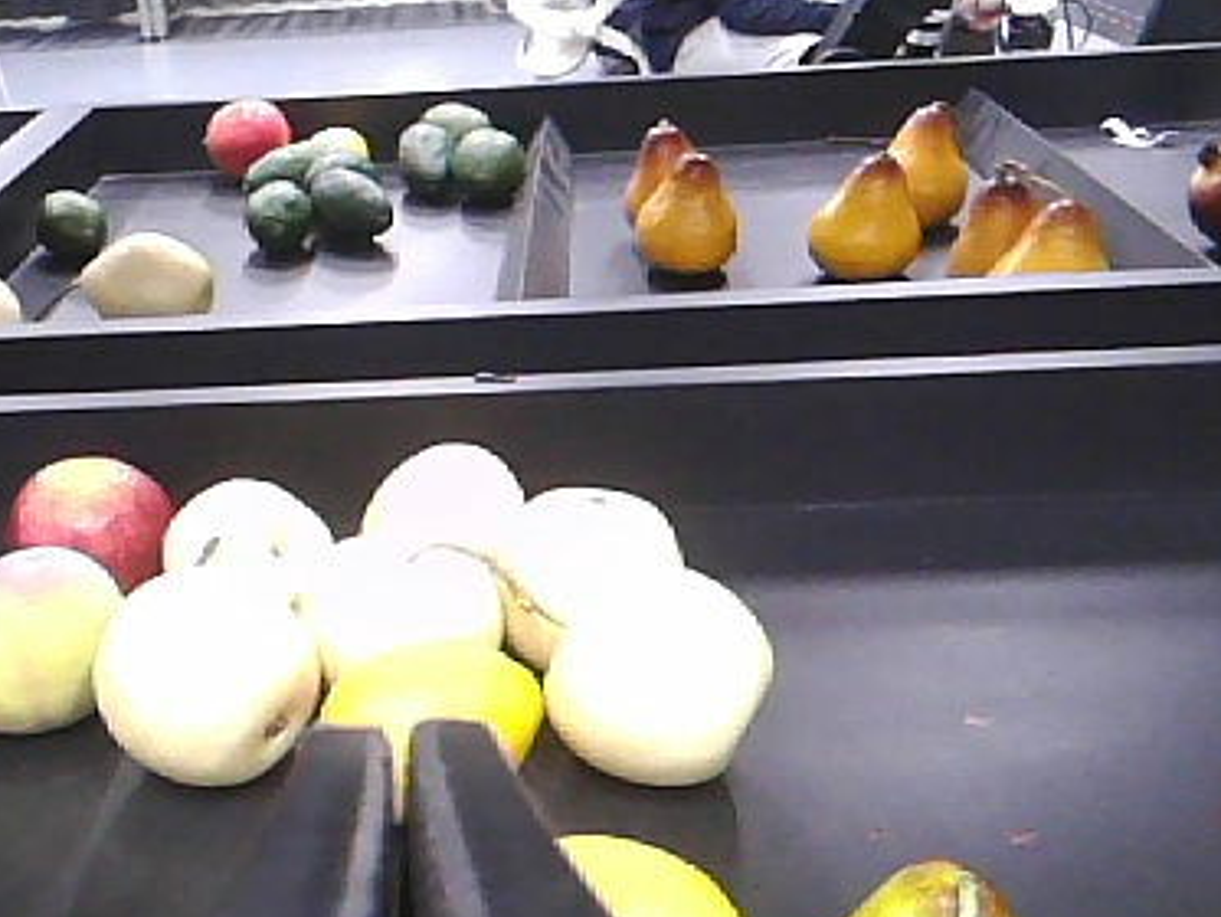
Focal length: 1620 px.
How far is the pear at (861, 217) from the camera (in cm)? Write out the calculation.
True span ≈ 7.3 cm
Opposite edges: (834, 189), (908, 264)
Span in pixels = √((908 − 834)² + (264 − 189)²) = 105 px
Depth = focal length × true span / span in pixels = 1620 × 7.3 / 105 = 112.6 cm
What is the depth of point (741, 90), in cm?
155.2
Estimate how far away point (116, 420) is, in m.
0.832
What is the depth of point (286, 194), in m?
1.303
